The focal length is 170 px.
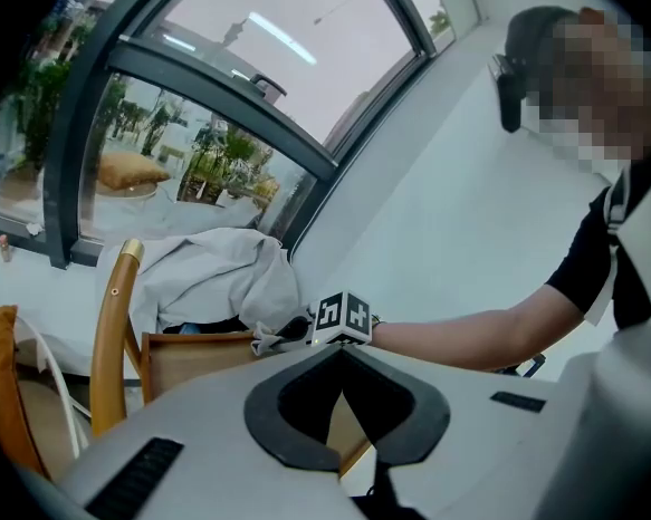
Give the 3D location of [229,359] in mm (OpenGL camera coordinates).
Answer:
(-166, -169, -243)

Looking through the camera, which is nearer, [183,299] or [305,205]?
[183,299]

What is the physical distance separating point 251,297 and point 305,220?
40.2 cm

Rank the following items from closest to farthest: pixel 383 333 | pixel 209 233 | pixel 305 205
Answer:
pixel 383 333, pixel 209 233, pixel 305 205

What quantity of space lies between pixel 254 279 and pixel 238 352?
28.8 centimetres

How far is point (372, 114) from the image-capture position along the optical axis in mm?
543

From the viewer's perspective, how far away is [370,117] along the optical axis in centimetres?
55.1

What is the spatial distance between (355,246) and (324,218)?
0.197 m

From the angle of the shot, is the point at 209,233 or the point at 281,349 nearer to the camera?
the point at 281,349

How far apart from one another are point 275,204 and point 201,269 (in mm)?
587

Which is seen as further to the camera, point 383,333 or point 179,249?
point 179,249

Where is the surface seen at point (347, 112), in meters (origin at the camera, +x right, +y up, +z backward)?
(0.084, 0.620, -0.571)

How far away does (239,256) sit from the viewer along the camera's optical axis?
564mm

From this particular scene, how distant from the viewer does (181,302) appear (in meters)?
0.415

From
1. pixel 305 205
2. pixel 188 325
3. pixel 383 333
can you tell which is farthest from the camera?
pixel 305 205

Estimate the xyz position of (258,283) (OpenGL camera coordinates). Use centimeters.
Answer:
(-20.7, -7.3, -50.1)

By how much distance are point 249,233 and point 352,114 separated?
2.098 ft

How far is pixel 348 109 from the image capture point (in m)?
0.566

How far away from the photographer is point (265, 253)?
1.882 feet

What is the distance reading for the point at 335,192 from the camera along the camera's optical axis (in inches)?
26.04

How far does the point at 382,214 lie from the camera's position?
1.733 ft

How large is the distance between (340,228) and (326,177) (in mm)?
234

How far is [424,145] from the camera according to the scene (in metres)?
0.439
